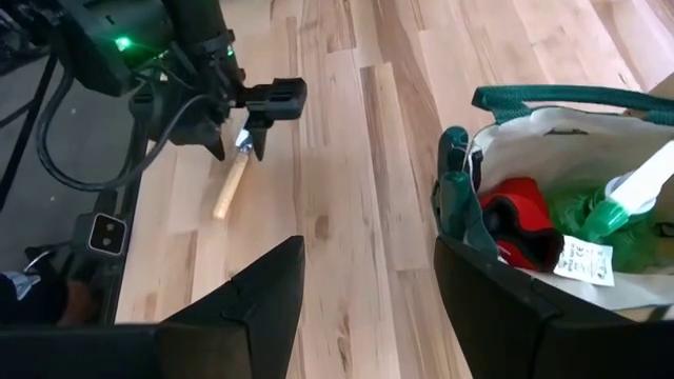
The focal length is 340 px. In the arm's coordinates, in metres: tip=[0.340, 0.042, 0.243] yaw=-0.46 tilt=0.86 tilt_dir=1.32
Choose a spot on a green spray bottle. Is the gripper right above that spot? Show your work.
Green spray bottle: pixel (611, 215)
Spot straight below the gripper: (415, 326)
Gap right in the picture ≈ 0.114 m
Gap up in the picture ≈ 0.038 m
Picture right, in the arm's axes = (cos(yaw), sin(yaw)) = (cos(-0.46), sin(-0.46)) = (0.896, -0.444)
Picture up, in the arm's axes = (-sin(yaw), cos(yaw)) = (0.444, 0.896)
Move = gap right × picture right + gap up × picture up = 0.114 × (0.896, -0.444) + 0.038 × (0.444, 0.896) = (0.119, -0.017) m
New position = tip + move = (0.340, 0.042) + (0.119, -0.017) = (0.459, 0.025) m
Length of the move = √(0.119² + (-0.017)²) = 0.120 m
Lined up (within 0.02 m)? 0.120 ≥ 0.02, so no
